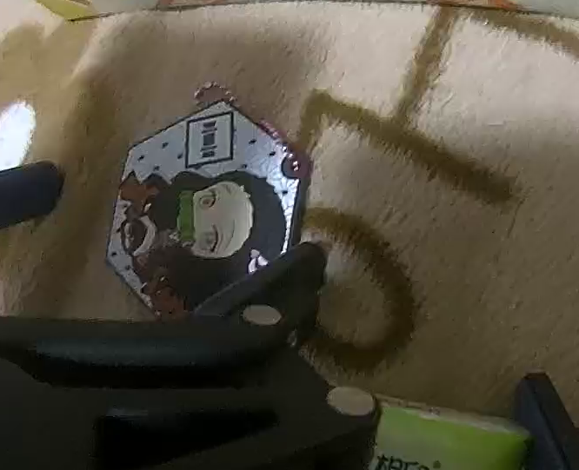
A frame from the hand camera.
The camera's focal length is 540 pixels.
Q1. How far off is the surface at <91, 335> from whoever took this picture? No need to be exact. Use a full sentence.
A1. The camera is separated from the surface at <91, 335> by 0.08 m.

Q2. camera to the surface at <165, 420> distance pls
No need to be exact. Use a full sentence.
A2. The estimated depth of the surface at <165, 420> from the camera is 0.07 m.

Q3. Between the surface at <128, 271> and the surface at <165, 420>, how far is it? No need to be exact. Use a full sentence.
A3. The estimated distance from the surface at <128, 271> to the surface at <165, 420> is 0.10 m.

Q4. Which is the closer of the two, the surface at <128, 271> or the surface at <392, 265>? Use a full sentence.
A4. Between the surface at <128, 271> and the surface at <392, 265>, the one that comes first in depth is the surface at <392, 265>.

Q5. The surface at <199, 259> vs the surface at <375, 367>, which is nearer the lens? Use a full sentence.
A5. Between the surface at <375, 367> and the surface at <199, 259>, the nearer to the camera turns out to be the surface at <375, 367>.

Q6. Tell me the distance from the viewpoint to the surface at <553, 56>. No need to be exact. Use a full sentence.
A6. The surface at <553, 56> lies at roughly 0.13 m from the camera.

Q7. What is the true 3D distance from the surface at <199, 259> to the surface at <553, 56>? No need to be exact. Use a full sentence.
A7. Going straight from the surface at <199, 259> to the surface at <553, 56> covers 0.12 m.

